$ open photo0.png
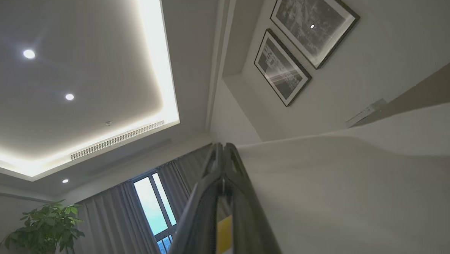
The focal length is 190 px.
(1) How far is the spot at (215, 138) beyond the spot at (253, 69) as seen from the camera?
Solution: 1.34 metres
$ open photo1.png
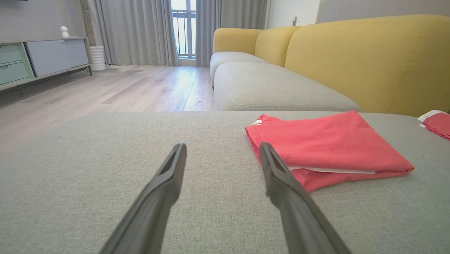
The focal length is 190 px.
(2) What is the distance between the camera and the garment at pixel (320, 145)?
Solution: 0.27 metres
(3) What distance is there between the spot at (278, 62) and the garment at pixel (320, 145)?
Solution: 1.65 metres
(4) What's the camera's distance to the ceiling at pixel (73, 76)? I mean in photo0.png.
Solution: 1.74 metres
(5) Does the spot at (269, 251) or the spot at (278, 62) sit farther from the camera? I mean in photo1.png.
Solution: the spot at (278, 62)
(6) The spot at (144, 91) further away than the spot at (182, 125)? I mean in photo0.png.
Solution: no
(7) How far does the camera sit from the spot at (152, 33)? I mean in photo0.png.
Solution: 1.78 metres
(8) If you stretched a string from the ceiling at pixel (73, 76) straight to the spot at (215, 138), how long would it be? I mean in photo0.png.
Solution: 2.27 metres
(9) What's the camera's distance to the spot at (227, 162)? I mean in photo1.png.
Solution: 0.27 metres
